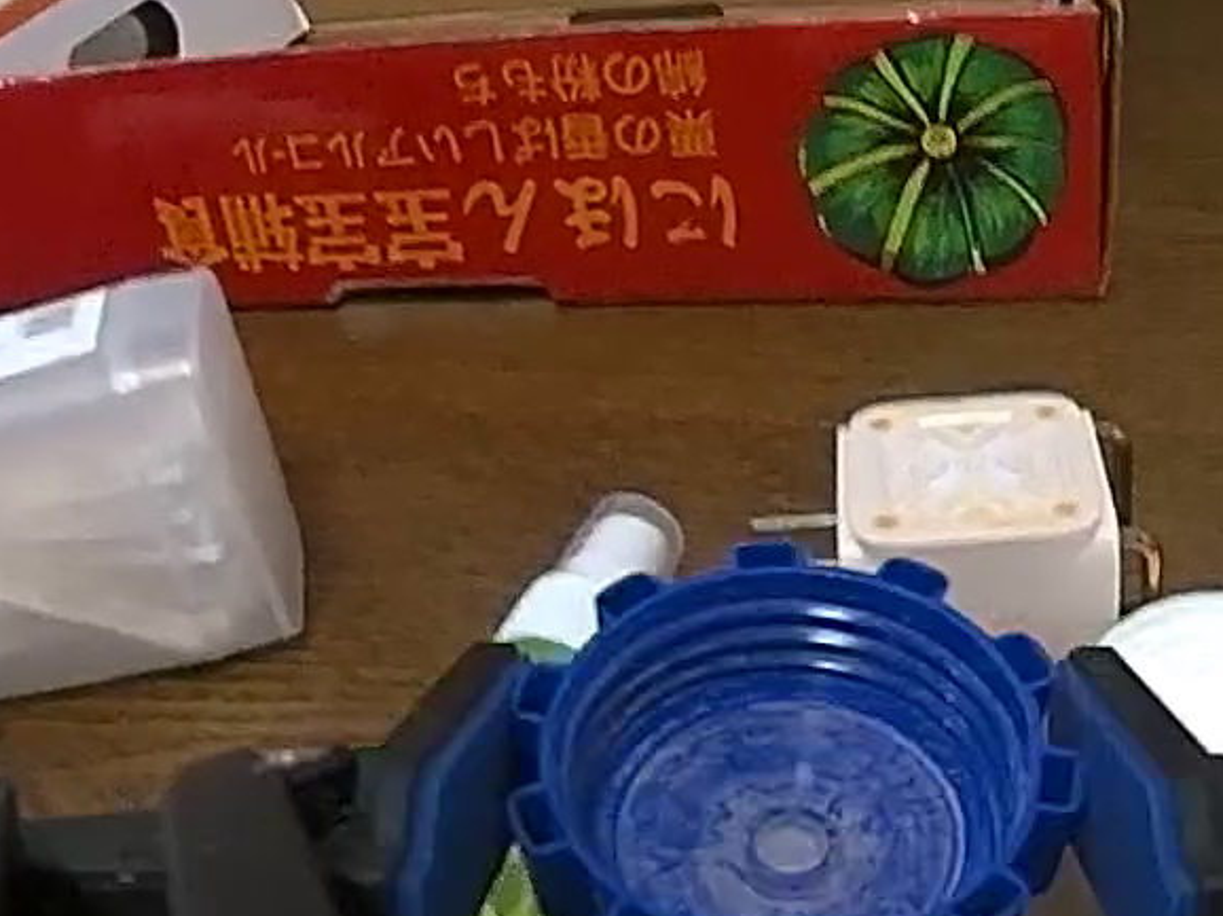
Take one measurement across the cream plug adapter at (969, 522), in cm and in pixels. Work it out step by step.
Real span ≈ 4.3 cm
Opposite edges: (834, 522), (1120, 522)
Span in pixels = 1120 − 834 = 286 px
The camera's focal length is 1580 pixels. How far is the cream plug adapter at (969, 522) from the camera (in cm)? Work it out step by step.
Depth = focal length × real span / span in pixels = 1580 × 4.3 / 286 = 23.8 cm
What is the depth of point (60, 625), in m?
0.251
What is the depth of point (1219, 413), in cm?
31.3
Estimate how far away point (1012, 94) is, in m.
0.335
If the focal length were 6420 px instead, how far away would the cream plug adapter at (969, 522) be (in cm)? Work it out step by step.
Depth = focal length × real span / span in pixels = 6420 × 4.3 / 286 = 96.5 cm
